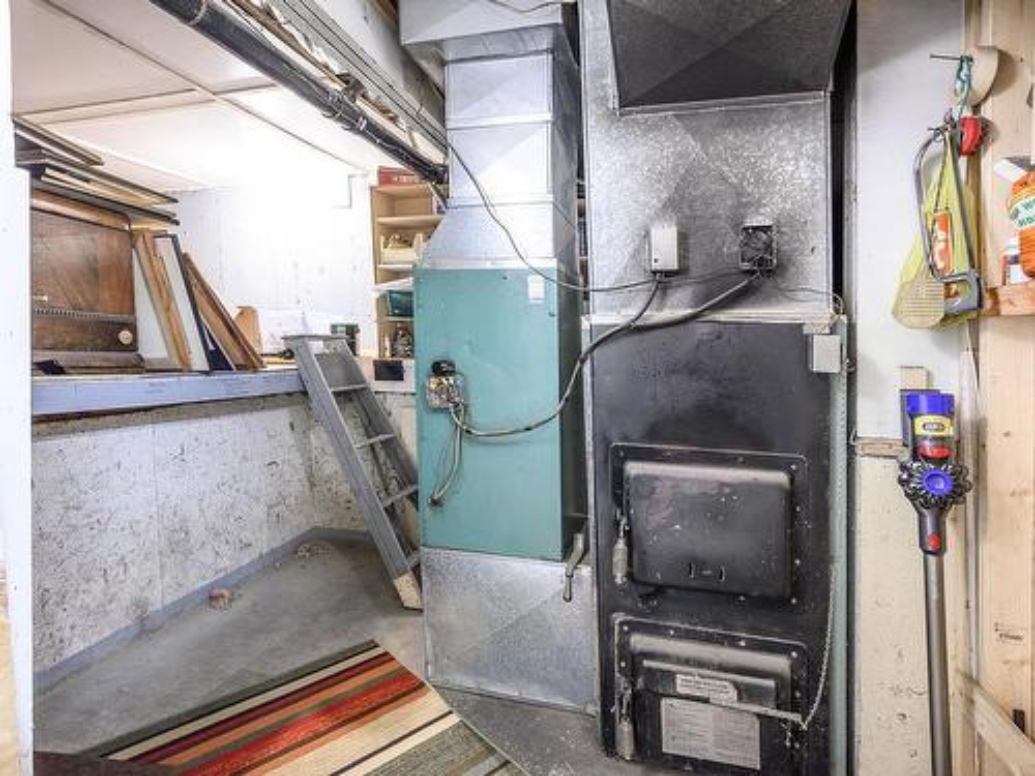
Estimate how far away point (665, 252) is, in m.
1.63
